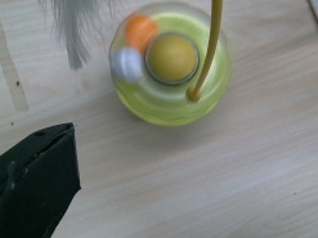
range to the surface at column 36, row 174 (mm): 73
range to the surface at column 54, row 148 (mm): 81
range to the yellow-green dome toy at column 171, row 71 (mm): 184
range to the surface at column 116, row 23 (mm): 248
range to the pale stain at column 5, row 61 (mm): 237
